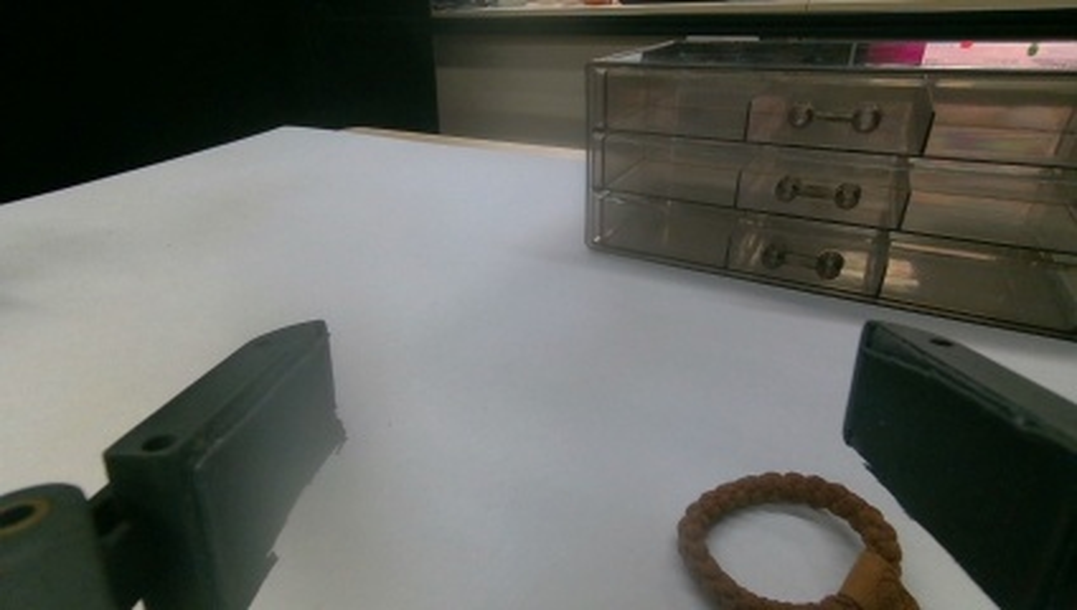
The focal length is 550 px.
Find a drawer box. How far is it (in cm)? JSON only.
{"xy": [816, 255], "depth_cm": 26.2}
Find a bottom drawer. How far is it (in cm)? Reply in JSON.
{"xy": [1012, 285], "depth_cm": 23.1}
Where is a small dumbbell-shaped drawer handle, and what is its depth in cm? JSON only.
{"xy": [864, 118], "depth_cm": 22.7}
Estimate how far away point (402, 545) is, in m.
0.162
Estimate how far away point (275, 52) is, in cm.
112.4
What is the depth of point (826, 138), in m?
0.239
